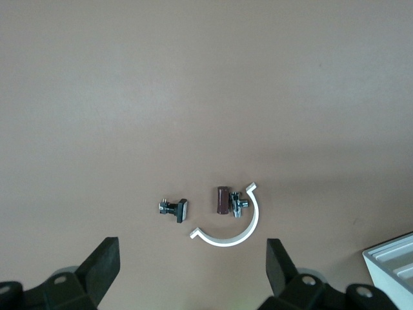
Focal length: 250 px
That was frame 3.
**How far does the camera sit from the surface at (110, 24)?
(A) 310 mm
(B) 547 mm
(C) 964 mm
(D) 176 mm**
B

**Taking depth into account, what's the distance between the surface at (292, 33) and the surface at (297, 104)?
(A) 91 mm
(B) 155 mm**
B

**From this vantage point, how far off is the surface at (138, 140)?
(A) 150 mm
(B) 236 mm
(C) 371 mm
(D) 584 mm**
D

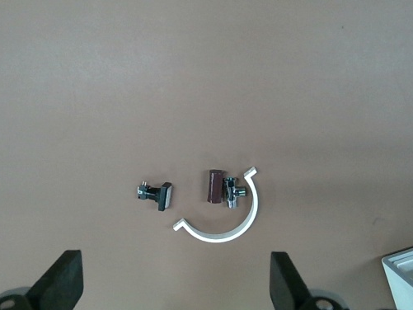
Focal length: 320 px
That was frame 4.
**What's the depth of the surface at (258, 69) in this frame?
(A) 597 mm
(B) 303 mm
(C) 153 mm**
A

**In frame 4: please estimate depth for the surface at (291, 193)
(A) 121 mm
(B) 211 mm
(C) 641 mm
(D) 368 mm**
C

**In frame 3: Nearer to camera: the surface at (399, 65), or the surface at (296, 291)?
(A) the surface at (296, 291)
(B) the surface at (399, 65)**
A

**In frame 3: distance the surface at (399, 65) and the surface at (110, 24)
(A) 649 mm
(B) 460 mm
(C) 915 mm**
A

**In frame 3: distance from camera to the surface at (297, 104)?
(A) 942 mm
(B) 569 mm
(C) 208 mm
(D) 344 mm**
B

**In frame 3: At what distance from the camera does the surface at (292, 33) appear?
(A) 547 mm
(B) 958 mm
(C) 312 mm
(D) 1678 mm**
A

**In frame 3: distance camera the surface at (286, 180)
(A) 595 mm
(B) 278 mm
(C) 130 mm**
A

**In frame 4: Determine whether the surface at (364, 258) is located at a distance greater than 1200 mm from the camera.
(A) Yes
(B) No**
B

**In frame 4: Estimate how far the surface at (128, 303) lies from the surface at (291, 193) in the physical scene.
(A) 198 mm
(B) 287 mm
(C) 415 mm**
C

